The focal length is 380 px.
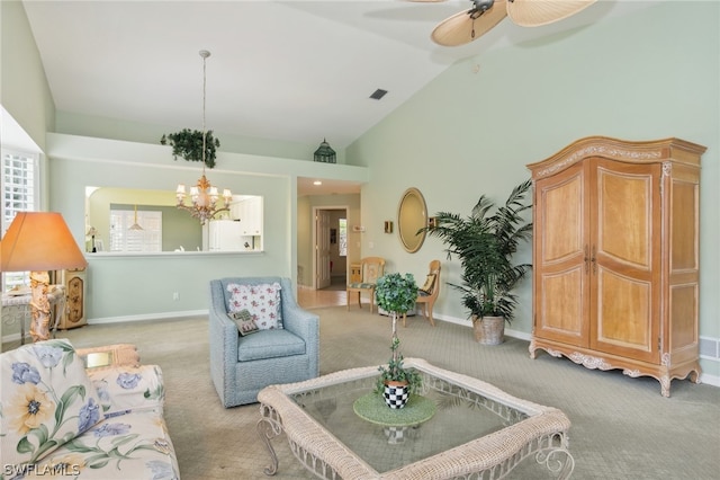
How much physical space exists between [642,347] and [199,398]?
3.67 m

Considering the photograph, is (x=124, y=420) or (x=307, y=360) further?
(x=307, y=360)

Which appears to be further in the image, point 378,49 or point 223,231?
point 223,231

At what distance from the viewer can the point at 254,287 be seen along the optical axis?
131 inches

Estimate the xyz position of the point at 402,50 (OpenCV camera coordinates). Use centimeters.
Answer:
(58, -262, 520)

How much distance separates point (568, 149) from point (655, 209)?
90 cm

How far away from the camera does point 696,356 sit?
132 inches

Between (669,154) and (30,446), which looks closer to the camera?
(30,446)

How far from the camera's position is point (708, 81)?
335 centimetres

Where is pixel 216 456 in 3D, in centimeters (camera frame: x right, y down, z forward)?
(-84, 126, 220)

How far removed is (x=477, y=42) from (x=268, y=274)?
493 centimetres

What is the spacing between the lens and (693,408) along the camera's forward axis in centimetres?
285

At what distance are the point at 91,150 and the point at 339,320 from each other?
428 cm

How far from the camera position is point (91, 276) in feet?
18.0

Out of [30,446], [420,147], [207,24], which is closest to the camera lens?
[30,446]

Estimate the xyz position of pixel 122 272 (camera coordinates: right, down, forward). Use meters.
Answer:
(-3.59, 0.48, 5.69)

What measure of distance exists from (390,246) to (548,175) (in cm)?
361

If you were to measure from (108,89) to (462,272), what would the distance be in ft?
18.6

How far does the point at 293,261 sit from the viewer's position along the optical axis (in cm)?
694

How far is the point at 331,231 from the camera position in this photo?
1105cm

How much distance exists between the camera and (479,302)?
15.6ft

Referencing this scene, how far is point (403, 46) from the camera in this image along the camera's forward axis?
514 cm

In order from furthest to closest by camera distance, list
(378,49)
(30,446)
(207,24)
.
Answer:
(378,49) > (207,24) > (30,446)
